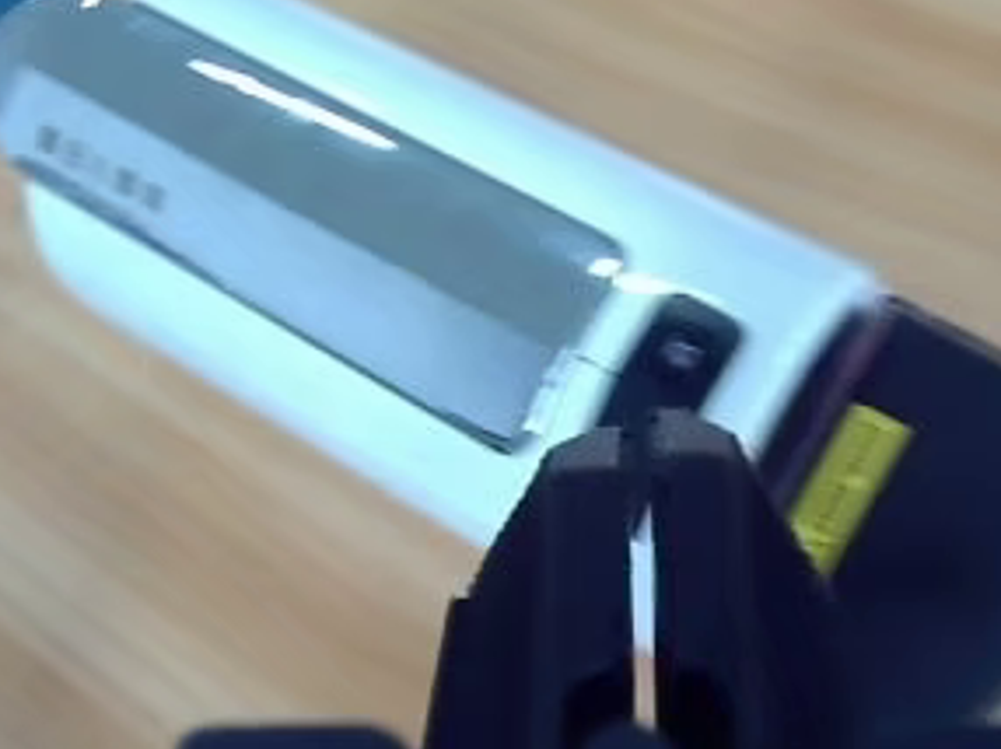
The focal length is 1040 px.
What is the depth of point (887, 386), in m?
0.250
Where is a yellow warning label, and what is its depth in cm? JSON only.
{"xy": [862, 449], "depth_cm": 25.0}
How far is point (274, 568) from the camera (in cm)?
47.8
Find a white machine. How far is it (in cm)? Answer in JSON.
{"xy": [379, 250], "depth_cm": 22.4}
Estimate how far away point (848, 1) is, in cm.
43.7
